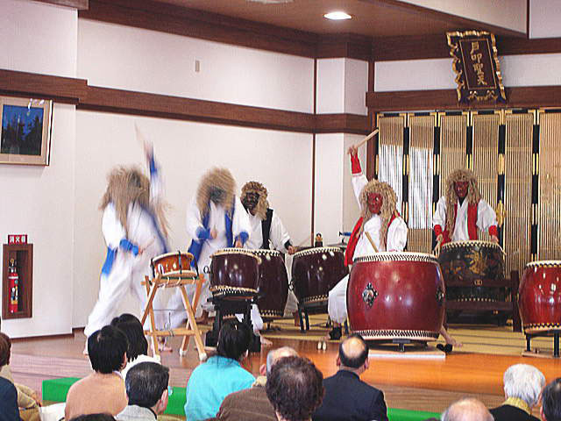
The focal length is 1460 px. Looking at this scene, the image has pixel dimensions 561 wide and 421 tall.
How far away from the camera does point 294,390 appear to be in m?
4.49

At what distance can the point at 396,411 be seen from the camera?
8.46m

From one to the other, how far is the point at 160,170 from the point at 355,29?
3108mm

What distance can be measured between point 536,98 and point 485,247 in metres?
2.20

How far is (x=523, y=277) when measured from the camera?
11064mm

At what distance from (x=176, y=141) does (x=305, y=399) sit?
9791 mm

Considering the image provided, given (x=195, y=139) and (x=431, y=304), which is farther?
(x=195, y=139)

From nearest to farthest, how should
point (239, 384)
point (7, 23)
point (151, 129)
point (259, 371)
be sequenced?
point (239, 384) → point (259, 371) → point (7, 23) → point (151, 129)

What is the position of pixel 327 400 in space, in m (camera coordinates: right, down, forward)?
(0.20, 0.82, 6.29)

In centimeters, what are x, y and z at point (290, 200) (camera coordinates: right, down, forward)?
(11, -11, 1588)

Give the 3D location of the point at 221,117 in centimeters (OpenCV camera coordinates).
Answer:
(-60, -93, 1468)

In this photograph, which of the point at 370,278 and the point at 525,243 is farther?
the point at 525,243

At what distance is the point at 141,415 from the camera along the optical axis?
5466 mm

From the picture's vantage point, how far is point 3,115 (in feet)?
37.6

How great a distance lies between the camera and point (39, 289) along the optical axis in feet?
38.7

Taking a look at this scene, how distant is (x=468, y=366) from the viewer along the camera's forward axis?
32.9 feet

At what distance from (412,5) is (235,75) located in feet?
9.23

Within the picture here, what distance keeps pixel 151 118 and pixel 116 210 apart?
315 centimetres

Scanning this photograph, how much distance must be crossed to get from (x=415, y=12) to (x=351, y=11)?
1.18 meters

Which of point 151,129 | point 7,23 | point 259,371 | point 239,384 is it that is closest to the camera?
point 239,384

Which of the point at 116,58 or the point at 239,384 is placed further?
the point at 116,58

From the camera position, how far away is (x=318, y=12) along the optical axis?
14.4m

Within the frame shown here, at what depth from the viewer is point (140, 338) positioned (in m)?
7.73
